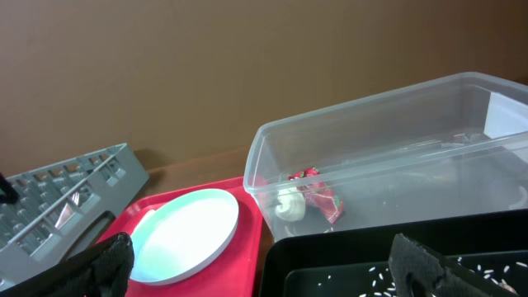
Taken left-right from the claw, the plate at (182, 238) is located 12.2 cm left.
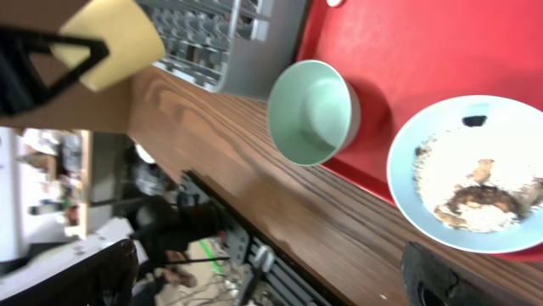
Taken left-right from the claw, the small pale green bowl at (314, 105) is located 5.7 cm right.
